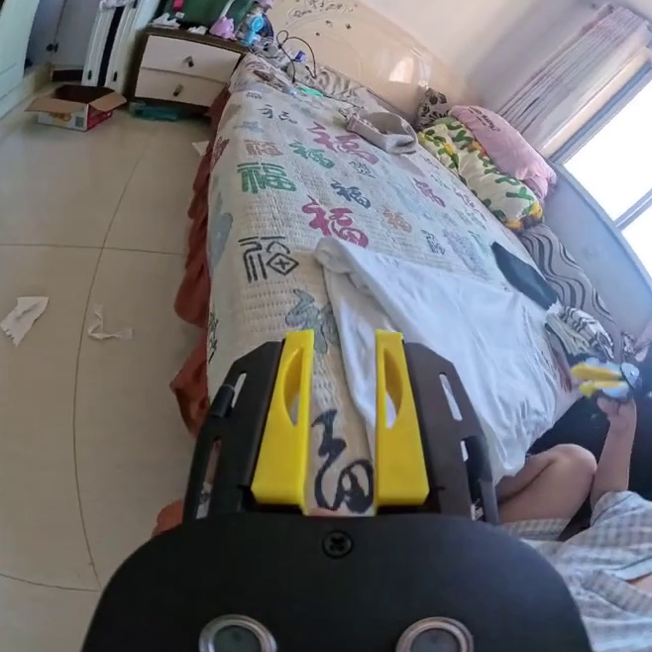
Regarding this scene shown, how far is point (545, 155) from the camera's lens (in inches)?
60.95

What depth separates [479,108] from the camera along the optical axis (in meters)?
1.47

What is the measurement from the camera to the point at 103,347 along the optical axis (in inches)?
22.84

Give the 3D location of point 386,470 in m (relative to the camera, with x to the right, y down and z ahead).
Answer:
(0.015, 0.037, 0.065)

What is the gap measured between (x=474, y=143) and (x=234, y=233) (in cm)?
190.2

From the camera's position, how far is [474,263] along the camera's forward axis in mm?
667

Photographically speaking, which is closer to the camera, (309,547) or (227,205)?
(309,547)

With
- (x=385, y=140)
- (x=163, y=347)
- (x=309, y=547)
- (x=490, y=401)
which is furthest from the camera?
(x=385, y=140)

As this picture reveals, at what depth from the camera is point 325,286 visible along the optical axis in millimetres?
331

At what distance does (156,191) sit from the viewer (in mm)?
903

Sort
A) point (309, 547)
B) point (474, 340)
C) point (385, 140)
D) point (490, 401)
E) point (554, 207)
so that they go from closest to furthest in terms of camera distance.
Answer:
point (309, 547), point (490, 401), point (474, 340), point (385, 140), point (554, 207)

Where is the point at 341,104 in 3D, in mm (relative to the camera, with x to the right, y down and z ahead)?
(58, -1064, 1083)

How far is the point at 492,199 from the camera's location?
53.16 inches

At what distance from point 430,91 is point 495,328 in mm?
2240

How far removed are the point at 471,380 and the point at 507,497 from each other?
522 millimetres

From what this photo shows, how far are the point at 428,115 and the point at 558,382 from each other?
7.079ft

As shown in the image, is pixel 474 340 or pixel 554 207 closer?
pixel 474 340

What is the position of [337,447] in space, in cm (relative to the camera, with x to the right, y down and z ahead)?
(0.9, 10.4, 22.5)

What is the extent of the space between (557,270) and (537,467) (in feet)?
4.24

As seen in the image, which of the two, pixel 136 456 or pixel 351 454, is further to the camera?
pixel 136 456

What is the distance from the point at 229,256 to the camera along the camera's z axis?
33.6 centimetres

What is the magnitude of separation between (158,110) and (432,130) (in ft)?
5.60

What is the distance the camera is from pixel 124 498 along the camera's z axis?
443 mm
